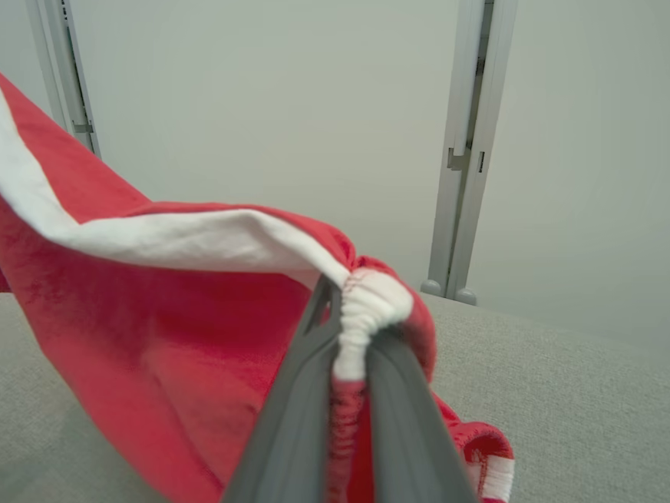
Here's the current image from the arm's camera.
Question: What is the distance between the camera and pixel column 492, row 146 in mm? No need to be exact.
Answer: 630 mm.

Question: Can you tell me whether pixel column 233, row 130 or pixel column 496, row 172 is closer to the camera?
Answer: Pixel column 496, row 172.

Question: camera to pixel column 163, row 100 distance pls
Give it in mm. No need to be exact.
Answer: 907 mm.

Question: Please report the distance between the lens and pixel column 540, row 117. Give it in mm. No need to be exact.
Answer: 584 mm.

